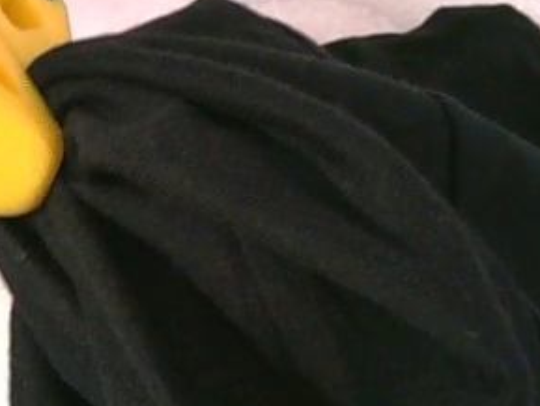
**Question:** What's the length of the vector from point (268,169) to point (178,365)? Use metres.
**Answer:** about 0.030 m

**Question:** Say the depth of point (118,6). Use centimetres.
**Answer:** about 51.5 cm

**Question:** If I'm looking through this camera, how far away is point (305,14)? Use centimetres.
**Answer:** about 45.9 cm

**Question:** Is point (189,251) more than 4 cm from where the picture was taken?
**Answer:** yes

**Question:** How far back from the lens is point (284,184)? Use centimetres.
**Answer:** about 10.3 cm

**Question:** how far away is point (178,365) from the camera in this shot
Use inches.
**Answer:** about 3.9 in

